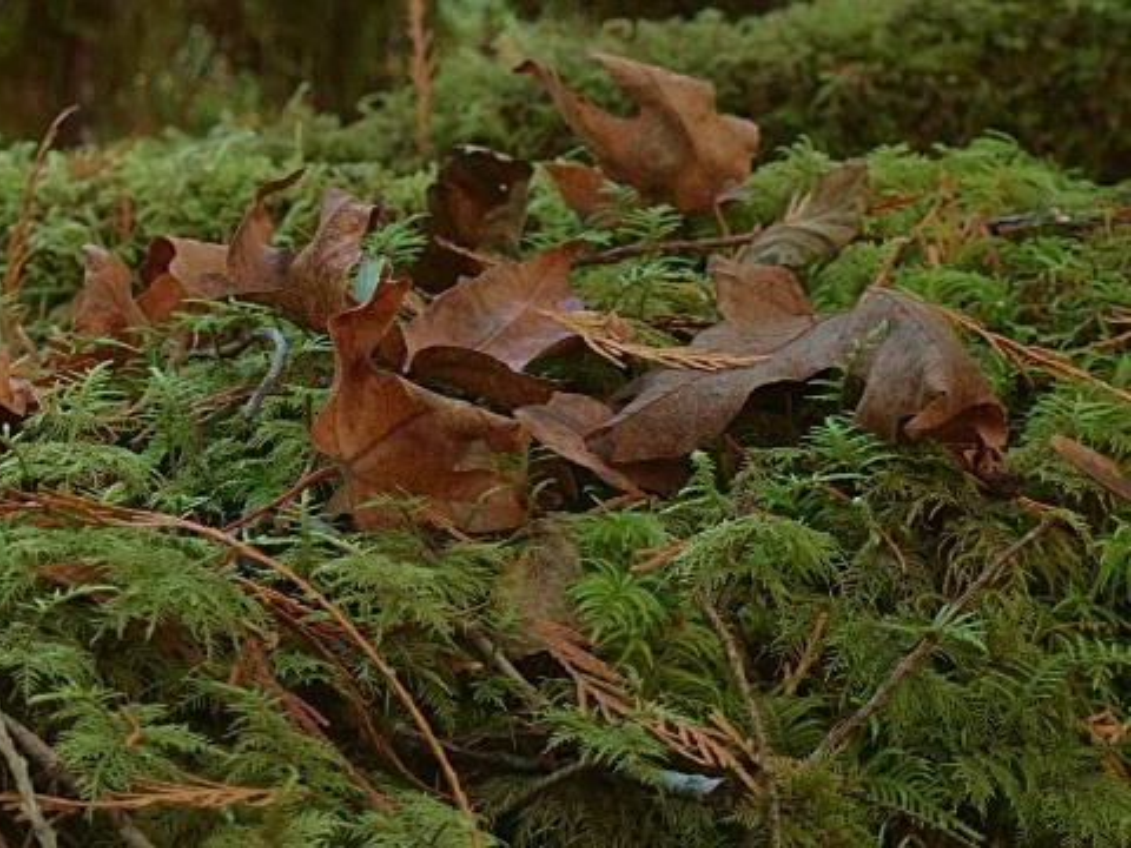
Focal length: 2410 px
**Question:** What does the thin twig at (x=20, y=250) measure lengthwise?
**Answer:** Approx. 101 mm

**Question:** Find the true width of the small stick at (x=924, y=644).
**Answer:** Approx. 5 mm

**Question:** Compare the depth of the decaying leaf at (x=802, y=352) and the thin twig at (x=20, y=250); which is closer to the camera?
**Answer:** The decaying leaf

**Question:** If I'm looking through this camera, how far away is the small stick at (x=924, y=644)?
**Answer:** Approx. 745 mm

